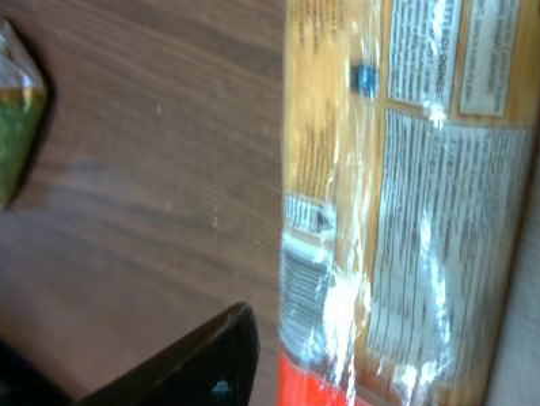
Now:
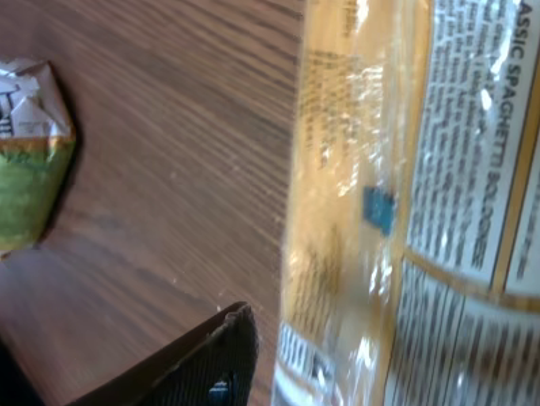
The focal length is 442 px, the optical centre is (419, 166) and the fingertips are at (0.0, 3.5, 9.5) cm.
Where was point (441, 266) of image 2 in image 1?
[414, 104]
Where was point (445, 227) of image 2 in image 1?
[415, 75]
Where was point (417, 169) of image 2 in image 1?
[392, 39]
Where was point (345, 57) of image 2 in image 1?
out of view
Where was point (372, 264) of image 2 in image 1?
[361, 125]
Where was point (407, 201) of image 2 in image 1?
[386, 65]
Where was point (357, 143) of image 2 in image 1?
[343, 32]
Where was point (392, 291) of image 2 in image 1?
[379, 139]
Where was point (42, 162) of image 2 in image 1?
[18, 112]
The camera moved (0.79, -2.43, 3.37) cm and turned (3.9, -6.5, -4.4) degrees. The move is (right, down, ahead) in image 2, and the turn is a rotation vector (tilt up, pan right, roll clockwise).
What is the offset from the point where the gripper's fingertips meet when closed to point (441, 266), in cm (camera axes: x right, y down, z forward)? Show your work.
Match in image 1: (414, 104)
Lens distortion: small
Without the rotation = (414, 104) rotated by (-3.9, 6.5, 4.4) degrees = (468, 136)
Parallax in y = 136 - 266 = -130 px
Pixels from centre = 136 - 166 = -30 px
Depth = (focal length × move down - pixels from centre × move ahead) / parallax = (442 × (-2.43) - (-30) × 3.37) / (-130) = (-1074.06 - (-101.1)) / (-130) = -972.96 / (-130) = 7.5 cm
Right of the camera = (x - centre x) × depth / focal length = (441 - 419) × 7.5 / 442 = 0.4 cm
Down from the camera = (y - centre y) × depth / focal length = (266 - 166) × 7.5 / 442 = 1.7 cm
From the fingertips = (right, down, depth) - fingertips = (0.4, 1.7, 7.5) - (0.0, 3.5, 9.5) = (0.4, -1.8, -2.0) cm
Would the fingertips close on that exact spot? no
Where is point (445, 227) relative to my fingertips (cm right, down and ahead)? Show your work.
Match in image 1: (415, 75)
Lens distortion: small
Without the rotation = (415, 75) rotated by (-3.9, 6.5, 4.4) degrees = (471, 107)
Parallax in y = 107 - 227 = -120 px
Pixels from centre = 107 - 166 = -59 px
Depth = (focal length × move down - pixels from centre × move ahead) / parallax = (442 × (-2.43) - (-59) × 3.37) / (-120) = (-1074.06 - (-198.83)) / (-120) = -875.23 / (-120) = 7.3 cm
Right of the camera = (x - centre x) × depth / focal length = (445 - 419) × 7.3 / 442 = 0.4 cm
Down from the camera = (y - centre y) × depth / focal length = (227 - 166) × 7.3 / 442 = 1.0 cm
From the fingertips = (right, down, depth) - fingertips = (0.4, 1.0, 7.3) - (0.0, 3.5, 9.5) = (0.4, -2.5, -2.2) cm
Would the fingertips close on that exact spot? no
